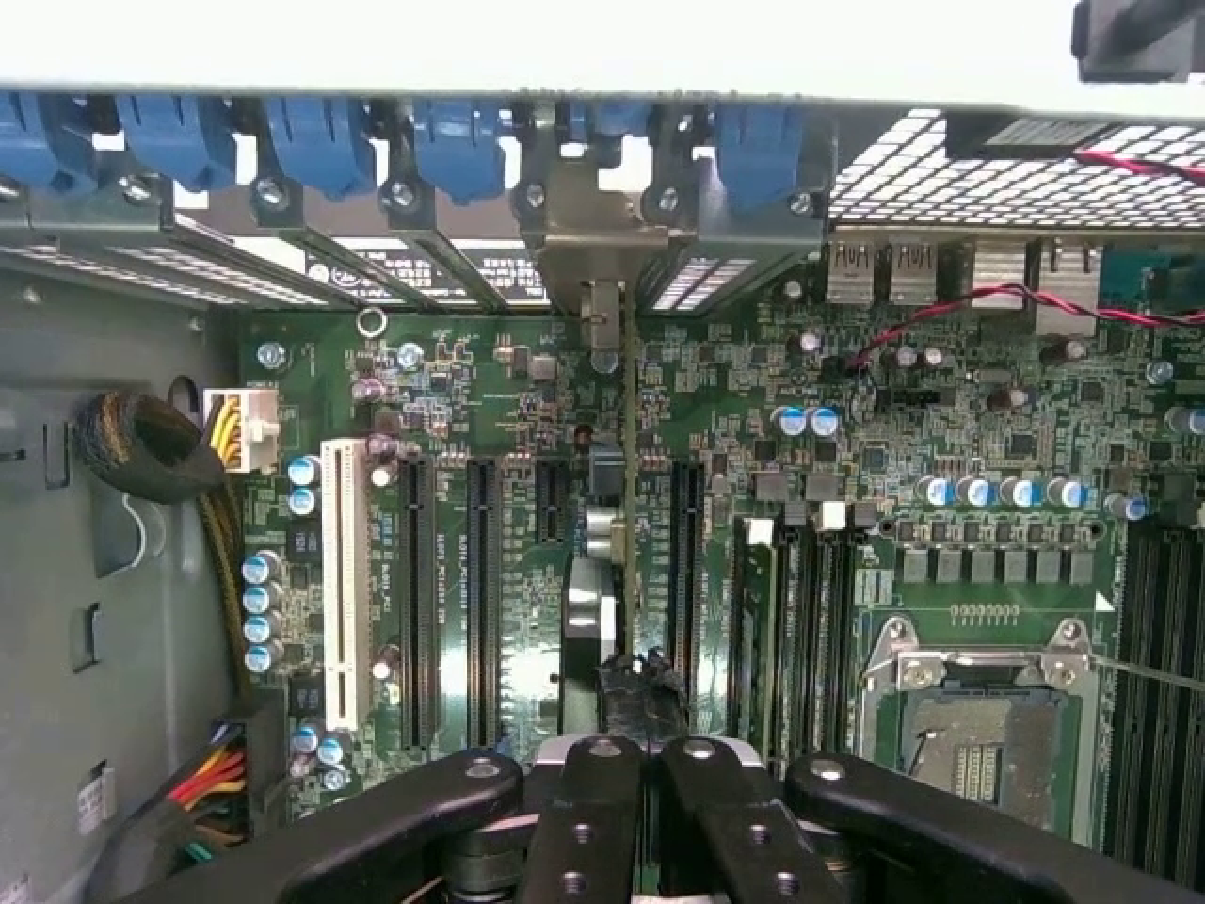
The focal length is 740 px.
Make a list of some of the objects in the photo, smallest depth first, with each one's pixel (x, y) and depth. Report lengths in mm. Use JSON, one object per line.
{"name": "blue plastic clip", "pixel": [321, 144], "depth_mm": 99}
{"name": "blue plastic clip", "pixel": [46, 140], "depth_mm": 99}
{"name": "blue plastic clip", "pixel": [189, 140], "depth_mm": 100}
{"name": "blue plastic clip", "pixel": [757, 147], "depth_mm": 101}
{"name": "blue plastic clip", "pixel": [458, 151], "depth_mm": 102}
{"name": "black braided cable bundle", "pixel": [140, 445], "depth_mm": 165}
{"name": "white power connector", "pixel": [258, 417], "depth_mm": 208}
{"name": "white pci slot", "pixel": [345, 530], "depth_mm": 215}
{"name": "blue capacitor", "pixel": [823, 420], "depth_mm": 218}
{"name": "blue capacitor", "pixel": [302, 471], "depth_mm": 218}
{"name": "blue capacitor", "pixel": [302, 501], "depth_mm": 219}
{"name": "blue capacitor", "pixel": [260, 567], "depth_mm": 220}
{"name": "black memory slot", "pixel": [686, 479], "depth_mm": 224}
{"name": "black memory slot", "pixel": [552, 481], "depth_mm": 224}
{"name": "green motherboard", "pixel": [919, 569], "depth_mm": 226}
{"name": "black memory slot", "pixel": [482, 530], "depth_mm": 227}
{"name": "black memory slot", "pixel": [415, 592], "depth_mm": 228}
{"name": "black memory slot", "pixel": [1155, 823], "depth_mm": 237}

